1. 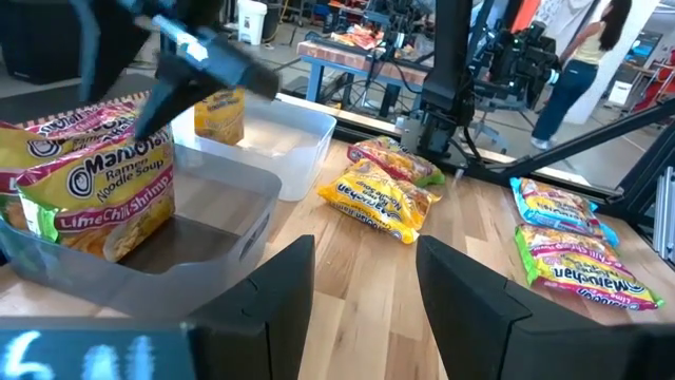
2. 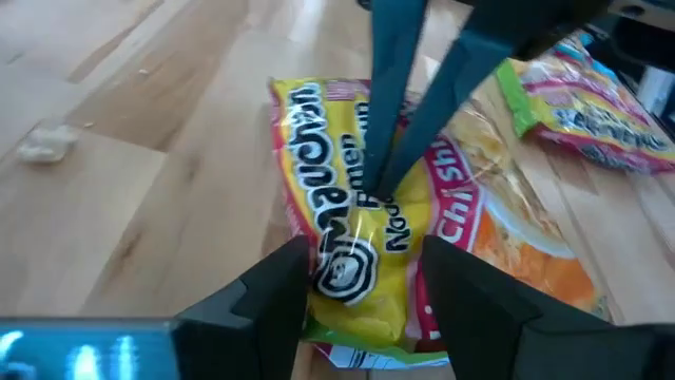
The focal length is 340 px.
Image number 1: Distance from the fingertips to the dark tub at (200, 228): 296 mm.
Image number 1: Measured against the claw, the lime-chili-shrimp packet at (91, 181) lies left.
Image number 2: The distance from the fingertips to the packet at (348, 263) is 12 mm.
